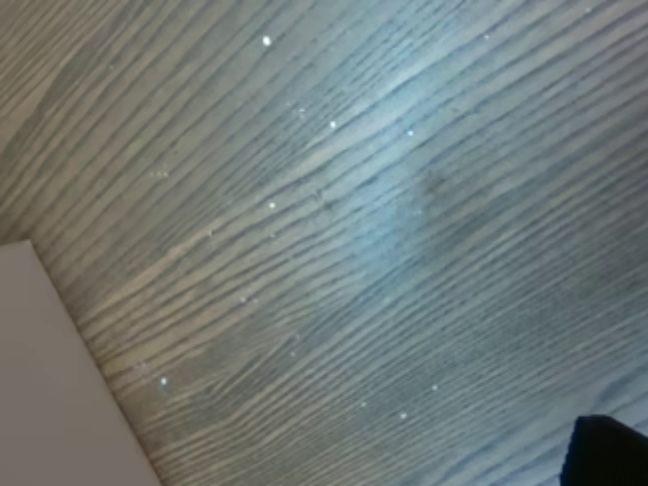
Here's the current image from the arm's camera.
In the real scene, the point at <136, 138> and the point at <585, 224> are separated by 0.222 m, point to point.
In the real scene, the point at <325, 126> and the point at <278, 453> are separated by 0.174 m, point to point.
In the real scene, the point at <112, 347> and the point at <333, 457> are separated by 0.138 m, point to point.
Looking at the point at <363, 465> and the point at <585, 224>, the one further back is the point at <363, 465>.
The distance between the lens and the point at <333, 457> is 0.341 m.
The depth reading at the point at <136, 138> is 0.338 m.
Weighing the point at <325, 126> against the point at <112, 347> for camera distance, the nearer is the point at <325, 126>.
